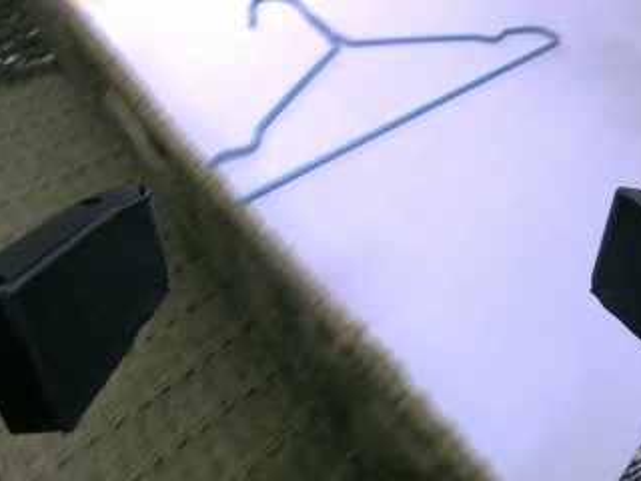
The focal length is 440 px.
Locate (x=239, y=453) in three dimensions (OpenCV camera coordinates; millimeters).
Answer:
(-35, 93, 192)

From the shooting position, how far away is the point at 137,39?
363mm

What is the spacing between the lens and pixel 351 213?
0.275 meters

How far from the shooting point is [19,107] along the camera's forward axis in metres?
0.306

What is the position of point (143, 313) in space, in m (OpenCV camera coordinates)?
(-0.033, 0.014, 0.084)

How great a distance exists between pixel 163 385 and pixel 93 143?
0.172 m

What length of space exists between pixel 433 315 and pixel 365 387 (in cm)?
14.5

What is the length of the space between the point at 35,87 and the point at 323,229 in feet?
0.754

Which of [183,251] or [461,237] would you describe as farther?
[461,237]

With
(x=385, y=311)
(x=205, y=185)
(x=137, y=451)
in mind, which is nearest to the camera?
(x=205, y=185)

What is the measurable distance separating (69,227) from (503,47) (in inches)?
17.10

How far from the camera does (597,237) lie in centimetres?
27.8

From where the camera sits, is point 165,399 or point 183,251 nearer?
point 165,399

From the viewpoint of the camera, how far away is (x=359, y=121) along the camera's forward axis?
0.327 metres

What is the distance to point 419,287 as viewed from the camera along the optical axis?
0.248 m

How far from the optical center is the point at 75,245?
68mm

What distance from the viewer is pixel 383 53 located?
1.248ft
